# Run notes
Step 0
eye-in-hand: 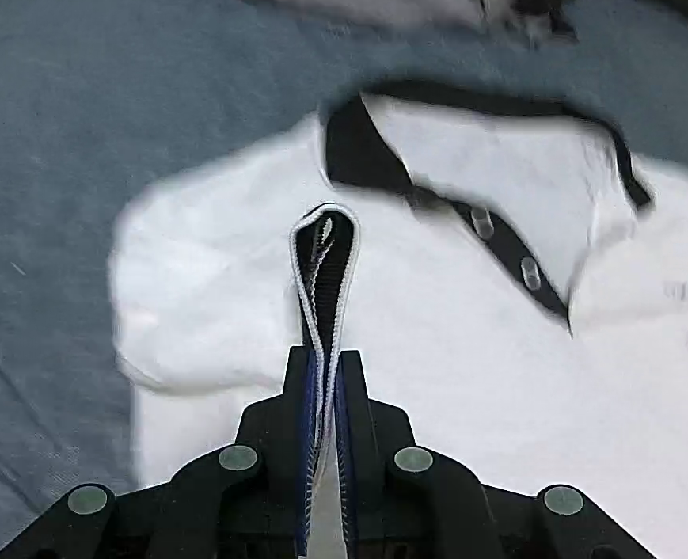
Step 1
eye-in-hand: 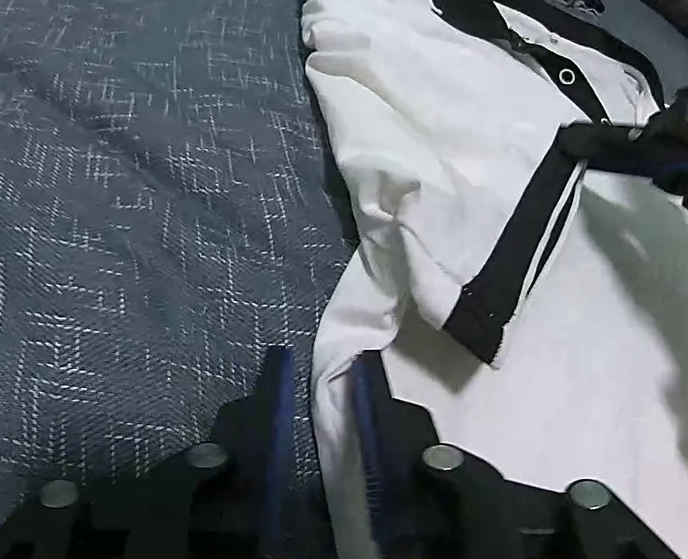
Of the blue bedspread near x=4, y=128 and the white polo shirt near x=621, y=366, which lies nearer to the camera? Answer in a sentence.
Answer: The blue bedspread is the nearer one.
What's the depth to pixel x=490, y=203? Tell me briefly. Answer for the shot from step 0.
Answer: Approximately 12.1 in.
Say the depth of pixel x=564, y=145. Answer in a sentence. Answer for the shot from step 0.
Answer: I'd estimate 14.1 in.
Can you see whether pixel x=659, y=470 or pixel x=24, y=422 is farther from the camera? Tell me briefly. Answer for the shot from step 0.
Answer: Pixel x=659, y=470, I'd say.
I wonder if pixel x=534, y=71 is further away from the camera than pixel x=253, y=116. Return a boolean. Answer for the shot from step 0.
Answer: True
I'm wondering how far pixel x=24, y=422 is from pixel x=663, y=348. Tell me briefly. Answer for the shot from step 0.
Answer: Estimated: 14.5 in.
